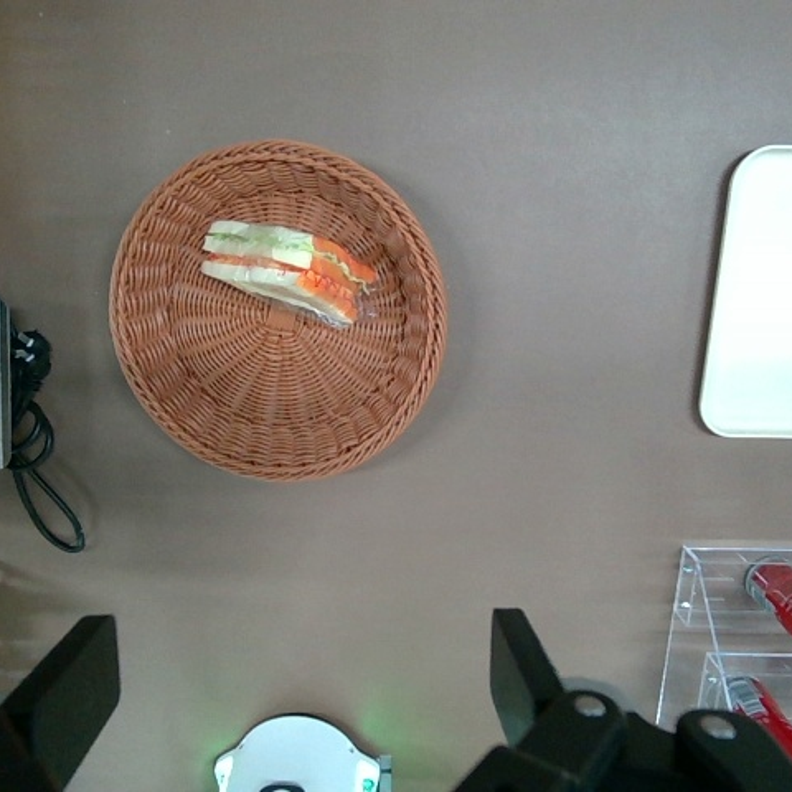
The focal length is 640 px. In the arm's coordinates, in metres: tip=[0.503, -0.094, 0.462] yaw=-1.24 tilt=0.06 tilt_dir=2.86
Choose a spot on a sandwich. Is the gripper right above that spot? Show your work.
Sandwich: at (287, 271)
Going straight down, the gripper lands at: (395, 356)
Error right in the picture: about -0.075 m
Error up in the picture: about 0.081 m
Picture right, in the arm's axes = (cos(yaw), sin(yaw)) = (cos(-1.24), sin(-1.24)) = (0.325, -0.946)
Picture up, in the arm's axes = (-sin(yaw), cos(yaw)) = (0.946, 0.325)
Move = error right * picture right + error up * picture up = -0.075 * (0.325, -0.946) + 0.081 * (0.946, 0.325) = (0.052, 0.097) m
Target = tip + move = (0.503, -0.094) + (0.052, 0.097) = (0.555, 0.003) m
Distance to move = sqrt(0.052^2 + 0.097^2) = 0.110 m
Lined up (within 0.02 m)? 0.110 >= 0.02, so no
